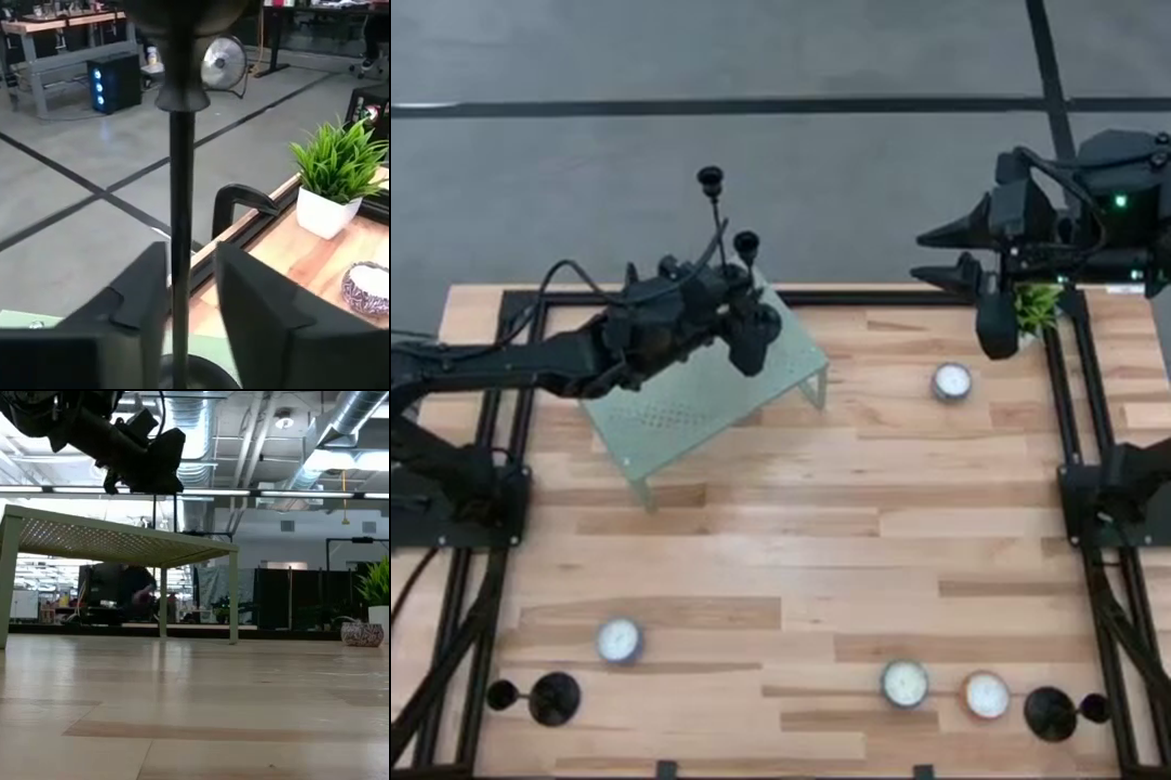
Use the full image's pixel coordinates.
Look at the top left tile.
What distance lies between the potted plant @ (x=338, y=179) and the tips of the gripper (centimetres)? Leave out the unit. 41.5
